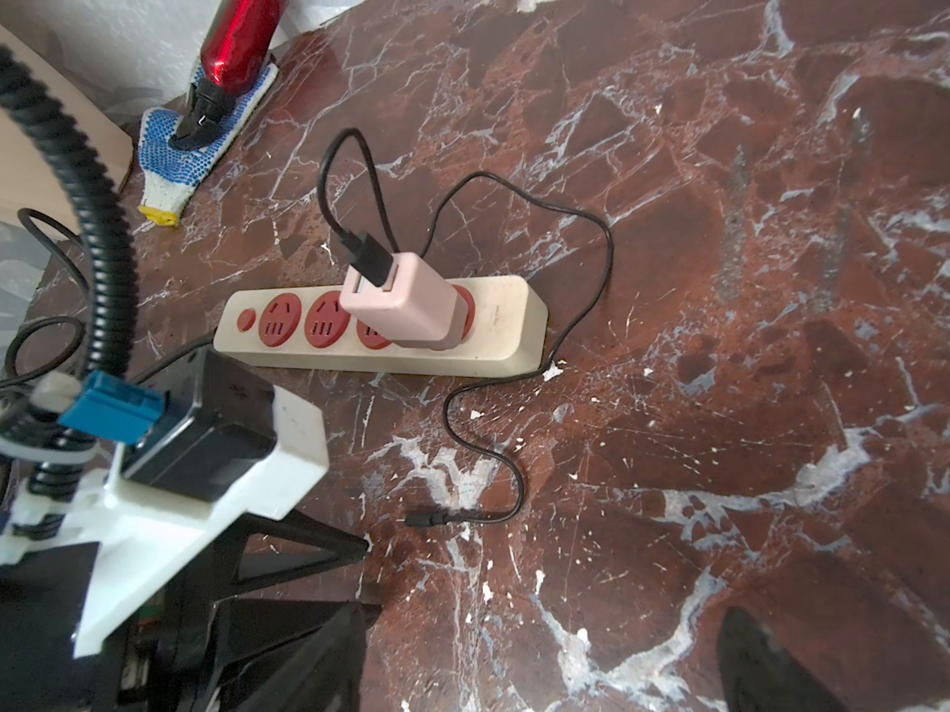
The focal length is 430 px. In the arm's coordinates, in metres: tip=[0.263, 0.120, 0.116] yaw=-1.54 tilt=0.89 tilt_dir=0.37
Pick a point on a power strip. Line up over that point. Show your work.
Power strip: at (289, 327)
Going straight down, the gripper lands at: (633, 589)
Gap right in the picture: about -0.210 m
Gap up in the picture: about 0.143 m
Picture right, in the arm's axes = (cos(yaw), sin(yaw)) = (cos(-1.54), sin(-1.54)) = (0.031, -1.000)
Picture up, in the arm's axes = (-sin(yaw), cos(yaw)) = (1.000, 0.031)
Move = gap right * picture right + gap up * picture up = -0.210 * (0.031, -1.000) + 0.143 * (1.000, 0.031) = (0.136, 0.214) m
Target = tip + move = (0.263, 0.120) + (0.136, 0.214) = (0.399, 0.334) m
Length of the move = sqrt(0.136^2 + 0.214^2) = 0.254 m
Lined up before the move (within 0.02 m)? 0.254 >= 0.02, so no
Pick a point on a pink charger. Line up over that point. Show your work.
Pink charger: at (415, 308)
Going straight down, the gripper lands at: (633, 589)
Gap right in the picture: about -0.074 m
Gap up in the picture: about 0.107 m
Picture right, in the arm's axes = (cos(yaw), sin(yaw)) = (cos(-1.54), sin(-1.54)) = (0.031, -1.000)
Picture up, in the arm's axes = (-sin(yaw), cos(yaw)) = (1.000, 0.031)
Move = gap right * picture right + gap up * picture up = -0.074 * (0.031, -1.000) + 0.107 * (1.000, 0.031) = (0.105, 0.077) m
Target = tip + move = (0.263, 0.120) + (0.105, 0.077) = (0.368, 0.197) m
Length of the move = sqrt(0.105^2 + 0.077^2) = 0.130 m
Lined up before the move (within 0.02 m)? 0.130 >= 0.02, so no
